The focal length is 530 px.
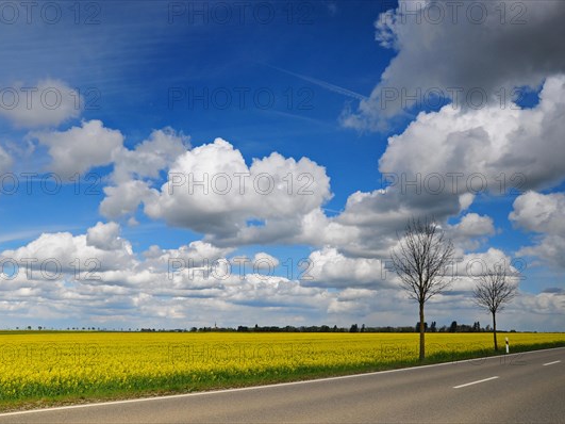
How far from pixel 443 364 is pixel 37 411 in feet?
61.1

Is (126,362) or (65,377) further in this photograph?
(126,362)

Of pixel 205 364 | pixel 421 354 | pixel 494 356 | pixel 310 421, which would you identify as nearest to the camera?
pixel 310 421

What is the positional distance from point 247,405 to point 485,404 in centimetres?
521

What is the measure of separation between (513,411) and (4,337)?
57854 millimetres

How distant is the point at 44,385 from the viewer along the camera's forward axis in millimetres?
14779

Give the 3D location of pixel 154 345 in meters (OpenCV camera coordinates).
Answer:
(-9.33, 9.77, 38.73)

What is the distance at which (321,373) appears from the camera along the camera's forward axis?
18.6 m

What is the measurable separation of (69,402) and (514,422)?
9.40 metres

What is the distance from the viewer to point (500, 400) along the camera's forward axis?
1237 centimetres

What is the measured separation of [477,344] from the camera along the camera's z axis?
46042mm

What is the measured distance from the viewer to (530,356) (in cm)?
3120

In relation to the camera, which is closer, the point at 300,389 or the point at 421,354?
the point at 300,389

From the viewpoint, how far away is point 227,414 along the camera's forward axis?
9.93 m

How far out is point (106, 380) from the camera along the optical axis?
15.3m

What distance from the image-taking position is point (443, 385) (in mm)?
15307

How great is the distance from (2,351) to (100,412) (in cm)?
2610

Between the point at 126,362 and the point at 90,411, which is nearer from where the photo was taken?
the point at 90,411

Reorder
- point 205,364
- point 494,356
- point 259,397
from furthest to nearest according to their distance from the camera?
1. point 494,356
2. point 205,364
3. point 259,397

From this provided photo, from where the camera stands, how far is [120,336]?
204ft

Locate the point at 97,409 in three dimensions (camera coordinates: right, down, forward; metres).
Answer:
(-3.71, 3.96, 10.59)

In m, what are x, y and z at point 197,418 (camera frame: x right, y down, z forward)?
(-1.54, 3.72, 9.59)

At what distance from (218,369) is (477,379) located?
8661 mm
